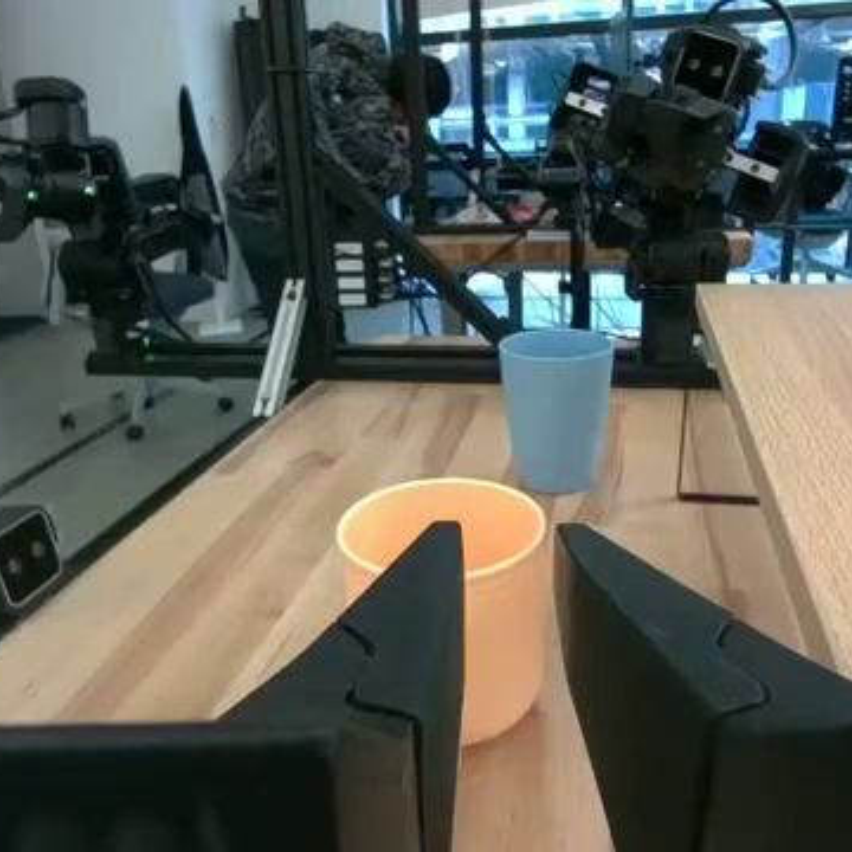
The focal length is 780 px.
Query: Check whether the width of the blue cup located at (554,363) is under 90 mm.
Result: Yes.
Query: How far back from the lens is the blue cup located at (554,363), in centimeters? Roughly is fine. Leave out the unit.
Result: 49
